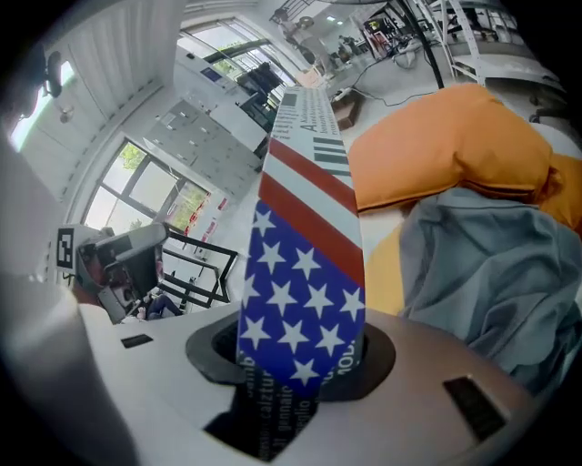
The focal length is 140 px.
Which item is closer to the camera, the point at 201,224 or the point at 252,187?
the point at 201,224

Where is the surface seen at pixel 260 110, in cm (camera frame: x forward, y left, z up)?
(252.9, 67.7, 276.2)

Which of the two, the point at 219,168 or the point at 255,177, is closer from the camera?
the point at 219,168

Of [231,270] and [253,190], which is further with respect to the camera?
[253,190]

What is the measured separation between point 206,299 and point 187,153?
2.030 meters

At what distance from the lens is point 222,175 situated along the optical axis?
6.510ft

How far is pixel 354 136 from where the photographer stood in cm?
87.2

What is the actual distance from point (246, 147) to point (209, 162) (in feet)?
2.354

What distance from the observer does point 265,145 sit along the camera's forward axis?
2266 millimetres

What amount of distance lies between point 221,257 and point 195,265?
0.790 metres

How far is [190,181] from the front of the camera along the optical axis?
2304mm

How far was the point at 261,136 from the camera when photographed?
223.2cm

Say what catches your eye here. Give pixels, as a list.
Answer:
- book (306, 264)

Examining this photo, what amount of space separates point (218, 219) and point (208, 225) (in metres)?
0.207

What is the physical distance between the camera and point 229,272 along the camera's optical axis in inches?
48.21

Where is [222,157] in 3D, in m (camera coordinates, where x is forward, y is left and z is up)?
(1.941, 1.092, 1.178)

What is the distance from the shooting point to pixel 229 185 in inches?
82.02

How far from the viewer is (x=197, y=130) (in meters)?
1.621
